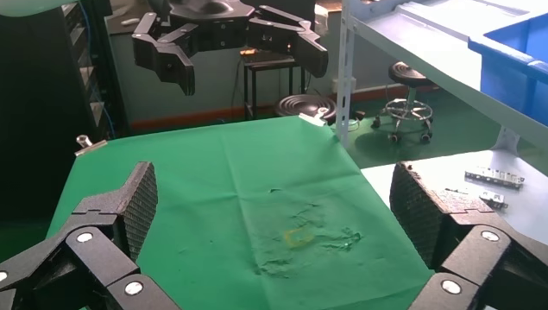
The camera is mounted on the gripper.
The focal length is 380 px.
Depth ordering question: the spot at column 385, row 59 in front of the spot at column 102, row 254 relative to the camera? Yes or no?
no

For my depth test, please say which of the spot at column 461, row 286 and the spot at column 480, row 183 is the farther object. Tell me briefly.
Farther: the spot at column 480, row 183

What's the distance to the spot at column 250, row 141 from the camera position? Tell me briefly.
Somewhere near 33.8 in.

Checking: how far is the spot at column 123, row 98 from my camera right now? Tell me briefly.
92.5 in from the camera.

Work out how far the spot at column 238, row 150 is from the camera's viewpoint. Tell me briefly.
Close to 32.6 in.

